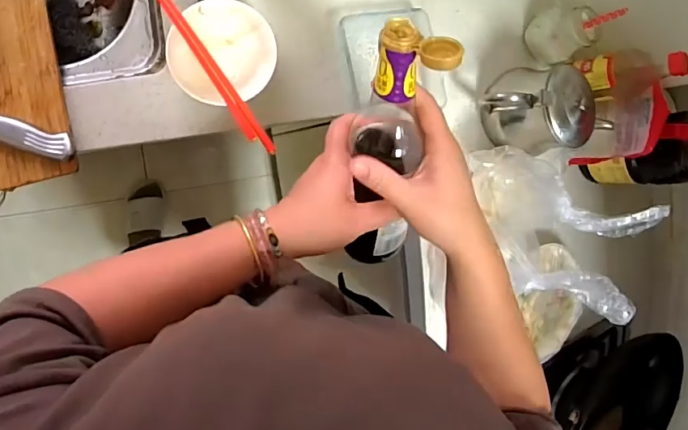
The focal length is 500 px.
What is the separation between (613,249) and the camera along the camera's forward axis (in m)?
0.887

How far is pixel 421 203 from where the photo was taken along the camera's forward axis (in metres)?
0.373

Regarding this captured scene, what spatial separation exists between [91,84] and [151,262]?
26.4 cm

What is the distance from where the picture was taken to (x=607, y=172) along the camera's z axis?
2.326 feet

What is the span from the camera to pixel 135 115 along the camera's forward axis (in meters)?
0.502

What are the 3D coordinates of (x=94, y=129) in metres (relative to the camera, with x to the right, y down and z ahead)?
(-0.269, -0.090, 0.486)

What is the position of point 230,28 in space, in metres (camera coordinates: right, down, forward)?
(-0.119, -0.202, 0.502)

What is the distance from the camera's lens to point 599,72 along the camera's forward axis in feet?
2.086

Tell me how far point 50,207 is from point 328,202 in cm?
105.7

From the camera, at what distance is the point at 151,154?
1.265 meters

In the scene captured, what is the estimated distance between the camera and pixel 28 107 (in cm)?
43.6

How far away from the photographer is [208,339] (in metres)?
0.256

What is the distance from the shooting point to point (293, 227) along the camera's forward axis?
1.238 ft

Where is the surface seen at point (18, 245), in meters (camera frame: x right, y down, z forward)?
(-0.848, 0.110, 1.119)
